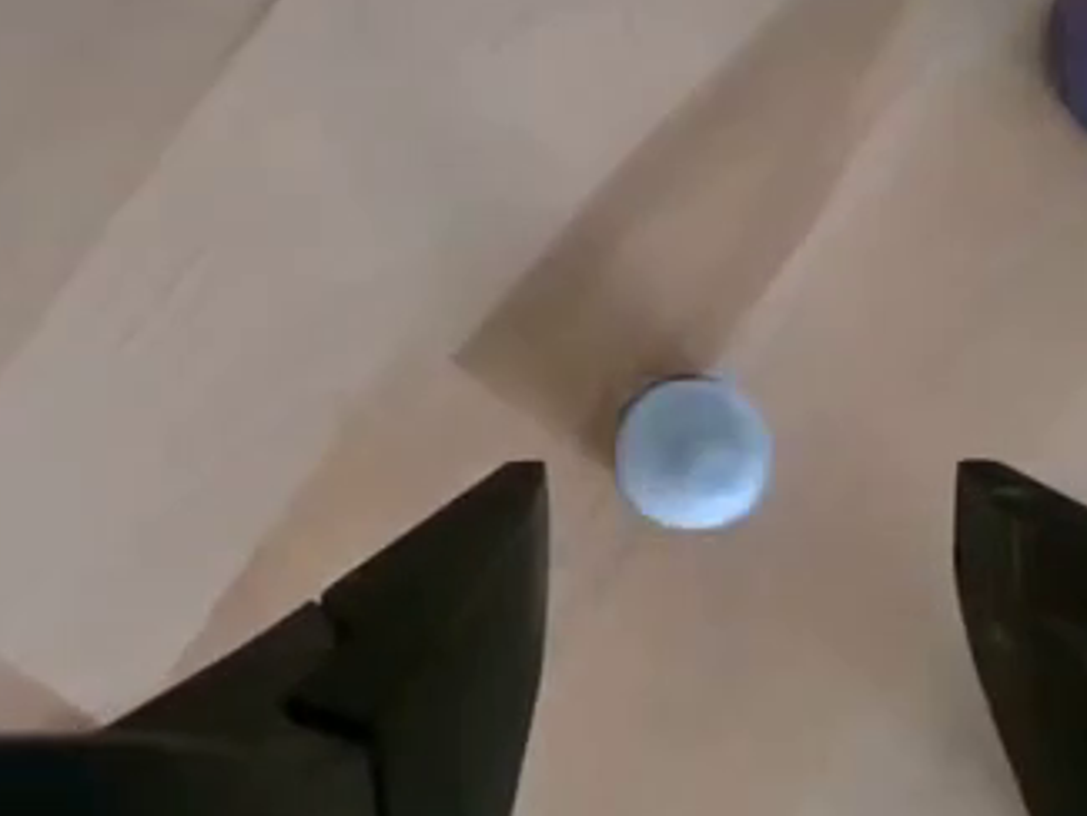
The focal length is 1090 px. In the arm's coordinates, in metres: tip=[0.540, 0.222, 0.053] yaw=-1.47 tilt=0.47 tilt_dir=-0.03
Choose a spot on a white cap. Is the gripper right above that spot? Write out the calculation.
White cap: at (690, 449)
Spot straight below the gripper: (723, 491)
Gap right in the image ≈ -0.005 m
Gap up in the image ≈ 0.004 m
Image right, in the arm's axes = (cos(yaw), sin(yaw)) = (cos(-1.47), sin(-1.47)) = (0.101, -0.995)
Image up, in the arm's axes = (-sin(yaw), cos(yaw)) = (0.995, 0.101)
Move = gap right · image right + gap up · image up = -0.005 · (0.101, -0.995) + 0.004 · (0.995, 0.101) = (0.003, 0.005) m
Target = tip + move = (0.540, 0.222) + (0.003, 0.005) = (0.543, 0.227) m
Length of the move = √(0.003² + 0.005²) = 0.006 m
Lined up (within 0.02 m)? 0.006 < 0.02, so yes
